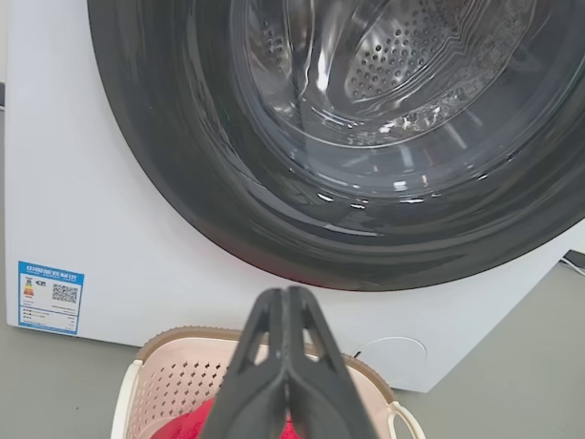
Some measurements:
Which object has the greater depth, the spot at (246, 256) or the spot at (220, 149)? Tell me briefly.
The spot at (246, 256), I'd say.
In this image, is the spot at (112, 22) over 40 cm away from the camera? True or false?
false
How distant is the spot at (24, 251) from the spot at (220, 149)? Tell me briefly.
Approximately 23.3 cm.
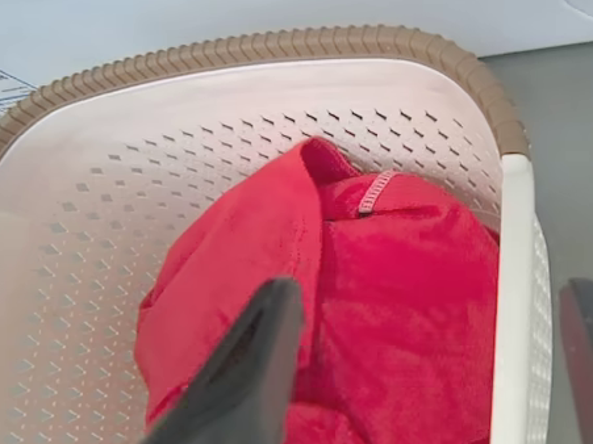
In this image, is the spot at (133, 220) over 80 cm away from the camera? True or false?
false
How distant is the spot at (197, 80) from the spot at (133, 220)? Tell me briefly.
Approximately 11.5 cm.
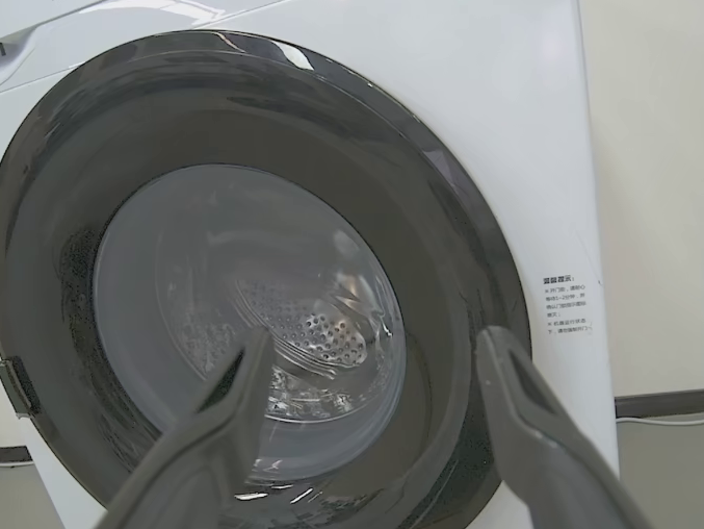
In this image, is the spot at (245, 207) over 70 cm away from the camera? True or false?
false
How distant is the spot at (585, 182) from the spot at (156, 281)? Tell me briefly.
Approximately 35.8 cm.
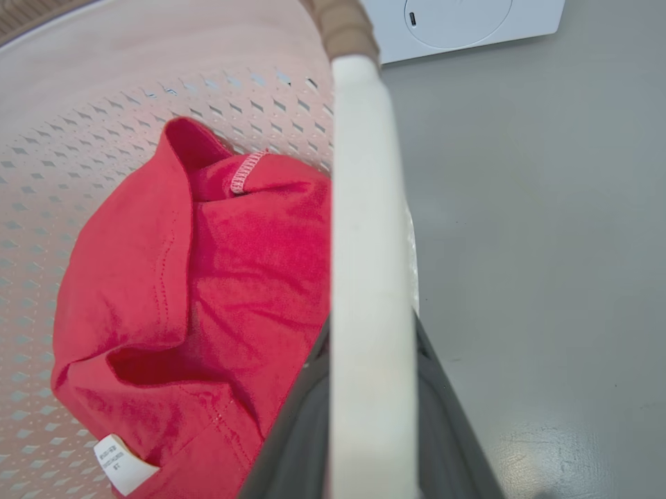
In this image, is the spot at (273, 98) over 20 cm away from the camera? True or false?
false
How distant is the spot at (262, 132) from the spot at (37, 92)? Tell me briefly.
Approximately 9.2 cm.
